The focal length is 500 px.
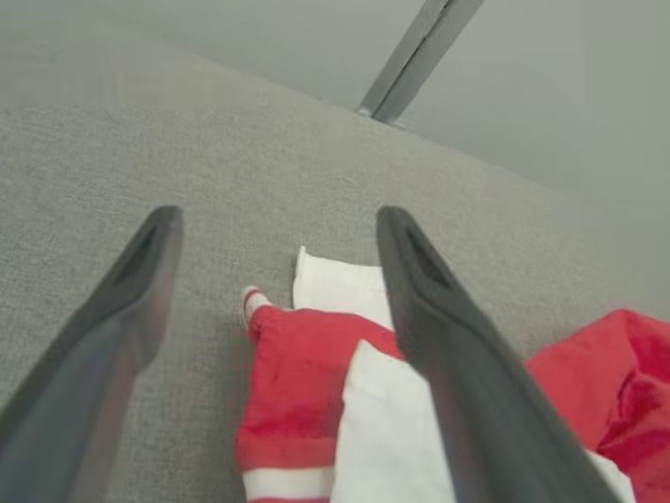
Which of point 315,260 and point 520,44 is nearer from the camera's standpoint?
point 315,260

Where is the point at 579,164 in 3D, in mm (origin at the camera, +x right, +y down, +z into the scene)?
(441, -163, 957)

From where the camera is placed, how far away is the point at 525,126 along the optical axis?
880 millimetres

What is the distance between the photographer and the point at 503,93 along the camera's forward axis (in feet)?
2.707

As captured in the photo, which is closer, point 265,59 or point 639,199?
point 265,59

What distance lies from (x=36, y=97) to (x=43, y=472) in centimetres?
28.0

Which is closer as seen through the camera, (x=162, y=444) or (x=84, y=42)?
(x=162, y=444)

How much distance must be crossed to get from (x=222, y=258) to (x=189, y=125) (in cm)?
11.6

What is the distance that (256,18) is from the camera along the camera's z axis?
664 mm

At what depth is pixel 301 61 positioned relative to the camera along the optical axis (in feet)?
2.379

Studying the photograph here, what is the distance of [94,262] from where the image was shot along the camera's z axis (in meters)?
0.219

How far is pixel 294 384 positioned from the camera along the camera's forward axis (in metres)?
0.186

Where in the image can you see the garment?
(298,373)

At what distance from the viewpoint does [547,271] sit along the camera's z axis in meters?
0.425

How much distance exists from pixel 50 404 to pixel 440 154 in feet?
1.578

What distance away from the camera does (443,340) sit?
0.081m

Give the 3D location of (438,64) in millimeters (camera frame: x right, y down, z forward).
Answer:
(161, -293, 771)

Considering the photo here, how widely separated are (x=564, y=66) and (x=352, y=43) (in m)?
0.340
